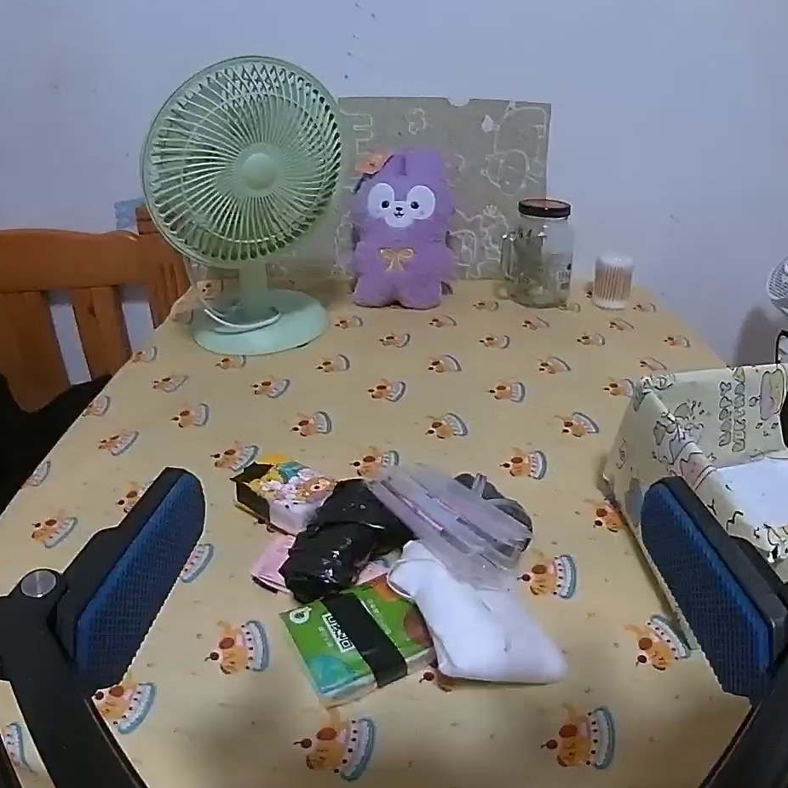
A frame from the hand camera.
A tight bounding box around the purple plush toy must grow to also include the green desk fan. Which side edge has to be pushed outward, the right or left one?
left
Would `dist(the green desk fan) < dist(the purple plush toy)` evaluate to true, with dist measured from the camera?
yes
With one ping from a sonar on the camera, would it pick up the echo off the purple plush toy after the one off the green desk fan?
yes
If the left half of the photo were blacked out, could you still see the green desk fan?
no
